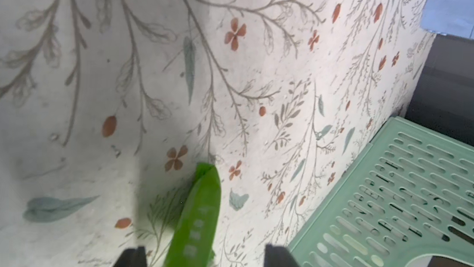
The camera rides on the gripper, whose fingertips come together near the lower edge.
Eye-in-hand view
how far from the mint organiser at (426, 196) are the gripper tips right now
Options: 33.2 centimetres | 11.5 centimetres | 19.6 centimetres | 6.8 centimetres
33.2 centimetres

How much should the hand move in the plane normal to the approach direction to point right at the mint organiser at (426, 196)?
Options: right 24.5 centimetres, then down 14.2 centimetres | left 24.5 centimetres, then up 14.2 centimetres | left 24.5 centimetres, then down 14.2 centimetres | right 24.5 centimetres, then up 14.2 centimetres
right 24.5 centimetres, then down 14.2 centimetres

